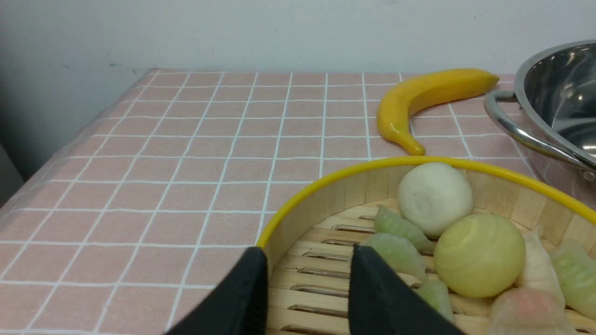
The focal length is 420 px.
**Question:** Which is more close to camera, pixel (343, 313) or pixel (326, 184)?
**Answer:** pixel (343, 313)

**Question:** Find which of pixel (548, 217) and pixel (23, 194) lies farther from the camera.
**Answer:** pixel (23, 194)

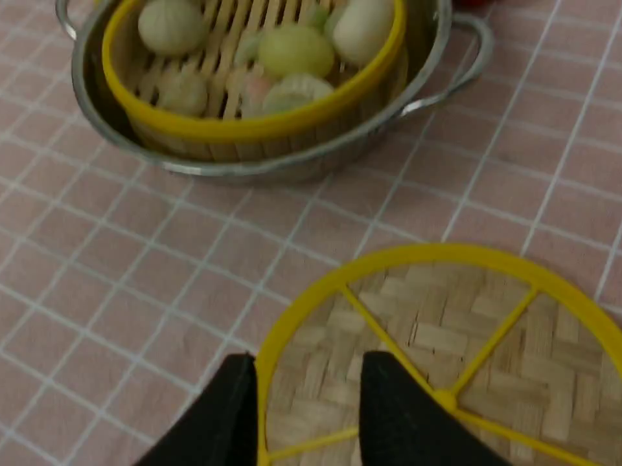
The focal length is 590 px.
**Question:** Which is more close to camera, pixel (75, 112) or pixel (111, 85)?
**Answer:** pixel (111, 85)

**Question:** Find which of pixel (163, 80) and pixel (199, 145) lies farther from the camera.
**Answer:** pixel (163, 80)

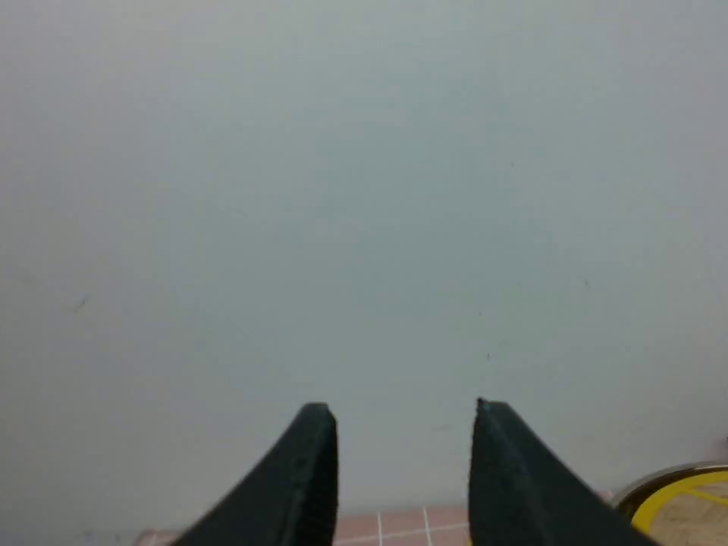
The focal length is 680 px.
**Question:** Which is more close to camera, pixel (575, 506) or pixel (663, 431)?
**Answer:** pixel (575, 506)

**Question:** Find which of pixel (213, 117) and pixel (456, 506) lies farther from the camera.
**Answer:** pixel (456, 506)

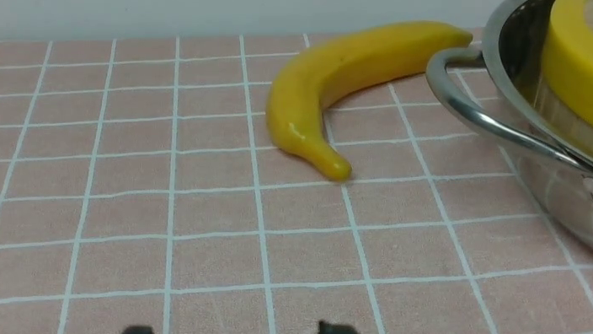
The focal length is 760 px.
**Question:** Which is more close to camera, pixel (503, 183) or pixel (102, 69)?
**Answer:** pixel (503, 183)

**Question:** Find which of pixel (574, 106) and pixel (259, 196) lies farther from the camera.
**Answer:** pixel (259, 196)

